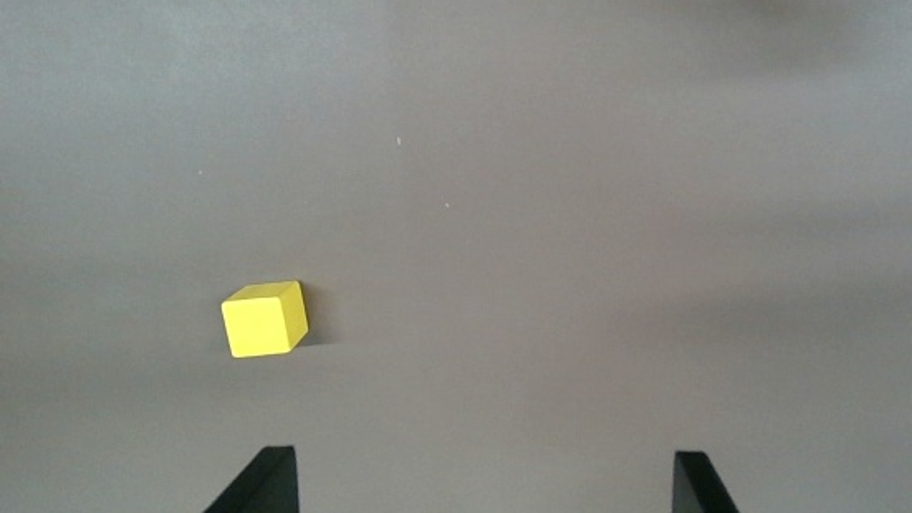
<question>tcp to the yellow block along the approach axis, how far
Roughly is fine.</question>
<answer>approximately 352 millimetres</answer>
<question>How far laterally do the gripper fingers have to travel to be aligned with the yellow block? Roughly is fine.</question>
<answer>left 202 millimetres</answer>
